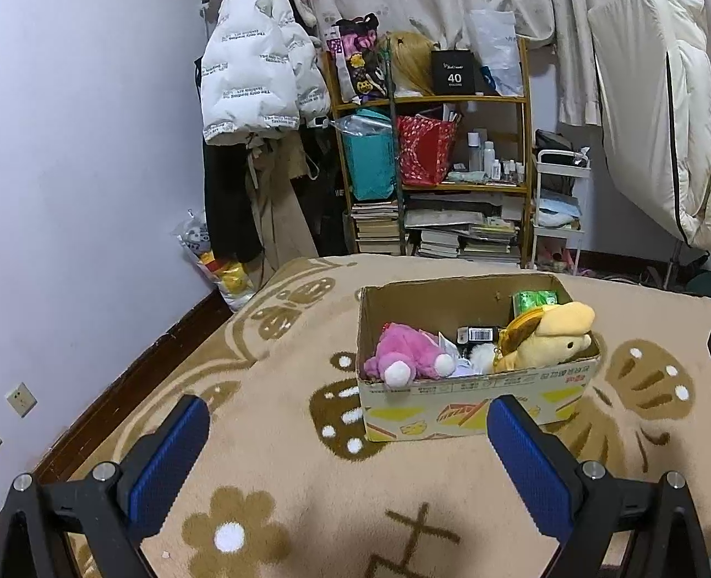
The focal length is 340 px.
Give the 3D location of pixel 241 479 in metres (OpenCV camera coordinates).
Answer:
(-0.123, 0.206, 0.311)

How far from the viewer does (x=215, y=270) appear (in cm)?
124.0

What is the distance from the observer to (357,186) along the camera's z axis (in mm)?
1201

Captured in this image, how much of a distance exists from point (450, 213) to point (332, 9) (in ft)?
3.224

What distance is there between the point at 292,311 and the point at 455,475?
39.7 cm

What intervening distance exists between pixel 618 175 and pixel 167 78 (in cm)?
171.1

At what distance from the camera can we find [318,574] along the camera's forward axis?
221 mm

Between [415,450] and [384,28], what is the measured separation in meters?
1.379

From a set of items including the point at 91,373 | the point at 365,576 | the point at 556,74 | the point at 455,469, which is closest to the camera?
the point at 365,576

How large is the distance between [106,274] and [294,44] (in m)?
0.999

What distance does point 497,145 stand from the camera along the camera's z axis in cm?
118.5

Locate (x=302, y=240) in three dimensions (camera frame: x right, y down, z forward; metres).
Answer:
(-0.206, -0.190, 1.305)

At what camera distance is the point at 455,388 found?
28.0 centimetres

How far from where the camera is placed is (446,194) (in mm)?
1206

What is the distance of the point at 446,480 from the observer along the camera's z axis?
0.294 m

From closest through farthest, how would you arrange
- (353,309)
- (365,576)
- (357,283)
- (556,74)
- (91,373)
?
(365,576)
(353,309)
(357,283)
(91,373)
(556,74)

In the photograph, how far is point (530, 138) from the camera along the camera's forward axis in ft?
3.105

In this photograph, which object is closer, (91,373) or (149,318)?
(91,373)

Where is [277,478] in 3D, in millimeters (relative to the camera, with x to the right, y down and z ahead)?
(-83, 201, 314)

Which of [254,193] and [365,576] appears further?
[254,193]

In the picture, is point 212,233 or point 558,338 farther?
point 212,233

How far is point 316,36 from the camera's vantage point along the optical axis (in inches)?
42.46

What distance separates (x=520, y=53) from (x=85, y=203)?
1510 millimetres
